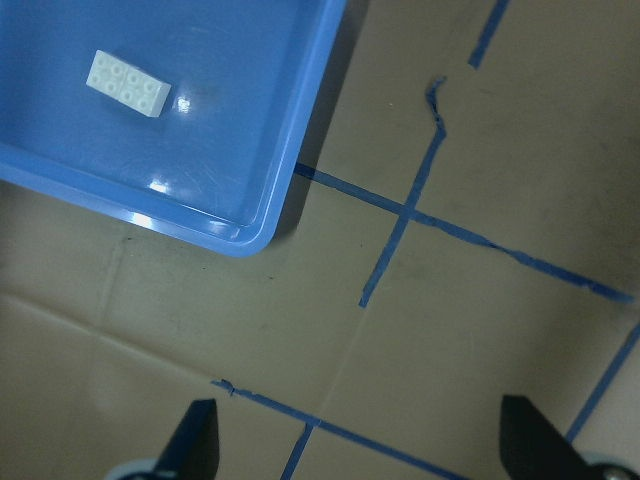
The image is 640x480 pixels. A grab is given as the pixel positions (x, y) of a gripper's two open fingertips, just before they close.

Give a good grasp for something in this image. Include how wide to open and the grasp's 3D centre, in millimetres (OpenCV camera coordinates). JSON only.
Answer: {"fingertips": [[121, 112], [142, 55]], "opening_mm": 54, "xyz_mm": [-173, -142, 423]}

